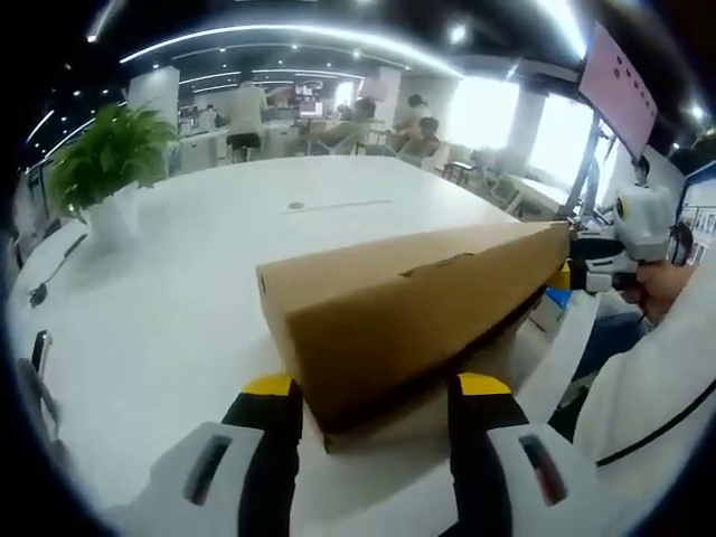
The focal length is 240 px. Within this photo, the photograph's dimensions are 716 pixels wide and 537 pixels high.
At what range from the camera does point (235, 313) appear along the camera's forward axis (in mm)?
256

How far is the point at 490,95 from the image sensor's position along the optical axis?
9.328 ft

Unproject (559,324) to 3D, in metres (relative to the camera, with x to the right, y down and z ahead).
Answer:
(0.340, 0.094, 0.318)

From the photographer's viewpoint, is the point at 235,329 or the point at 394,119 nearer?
the point at 235,329

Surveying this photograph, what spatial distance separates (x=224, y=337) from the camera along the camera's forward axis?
0.23 m

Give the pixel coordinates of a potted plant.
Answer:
[106,167]

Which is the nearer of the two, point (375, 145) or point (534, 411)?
point (534, 411)

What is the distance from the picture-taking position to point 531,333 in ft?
0.97

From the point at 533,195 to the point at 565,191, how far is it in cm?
163.9

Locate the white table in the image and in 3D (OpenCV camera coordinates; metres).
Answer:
(179,280), at (-0.292, 0.012, 0.275)

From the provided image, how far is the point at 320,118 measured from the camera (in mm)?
2866

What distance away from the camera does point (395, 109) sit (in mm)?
3396

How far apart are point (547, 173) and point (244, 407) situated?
407.5 cm

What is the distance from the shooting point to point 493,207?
768 millimetres

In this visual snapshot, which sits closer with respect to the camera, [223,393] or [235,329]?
[223,393]

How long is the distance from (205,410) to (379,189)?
26.36 inches

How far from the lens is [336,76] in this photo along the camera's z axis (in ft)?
8.36

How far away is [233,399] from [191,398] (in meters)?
0.05

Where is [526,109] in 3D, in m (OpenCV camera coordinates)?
(2.528, -2.655, 2.524)
